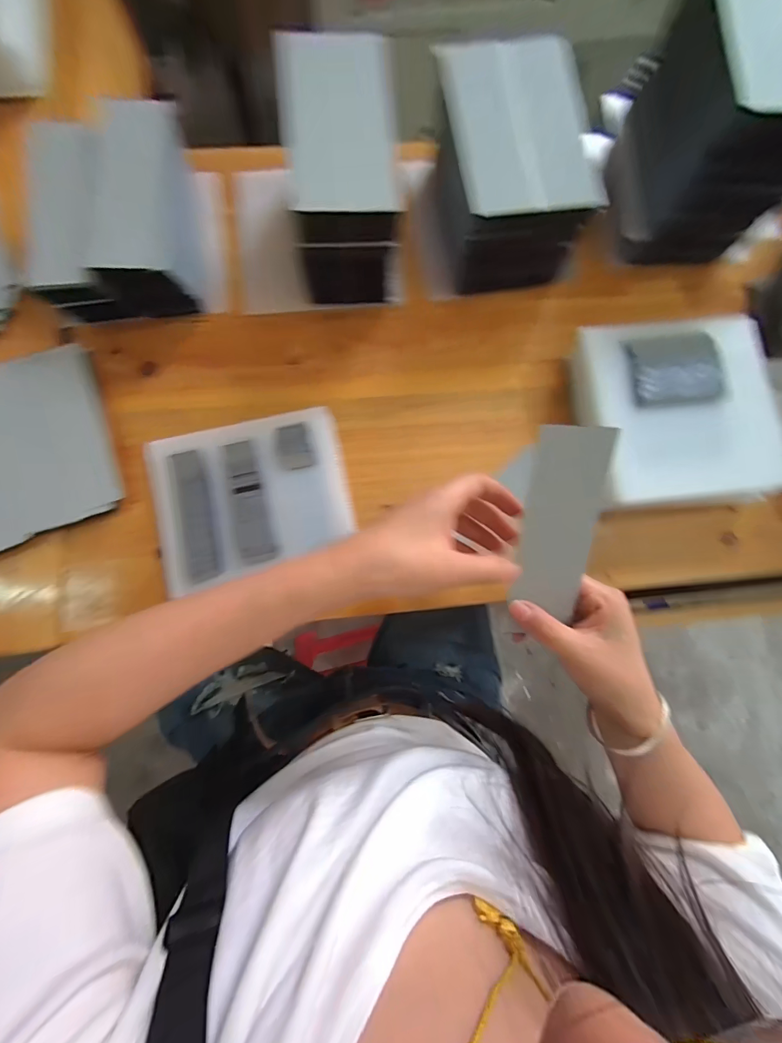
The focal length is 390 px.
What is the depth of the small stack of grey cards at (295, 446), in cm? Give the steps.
Endpoints: (287, 425), (299, 470)
Actual size ≈ 4.2 cm
Apparent size = √((299 - 287)² + (470 - 425)²) = 47 px
Distance from the camera = focal length · actual size / apparent size = 390 · 4.2 / 47 = 34.9 cm
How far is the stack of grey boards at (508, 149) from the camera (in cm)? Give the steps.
Endpoints: (519, 37), (518, 288)
Actual size ≈ 23.6 cm
Apparent size = √((519 - 518)² + (288 - 37)²) = 251 px
Distance from the camera = focal length · actual size / apparent size = 390 · 23.6 / 251 = 36.7 cm
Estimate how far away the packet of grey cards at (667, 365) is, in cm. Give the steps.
Endpoints: (627, 371), (723, 371)
Actual size ≈ 8.6 cm
Apparent size = 723 - 627 = 96 px
Distance from the camera = focal length · actual size / apparent size = 390 · 8.6 / 96 = 34.9 cm
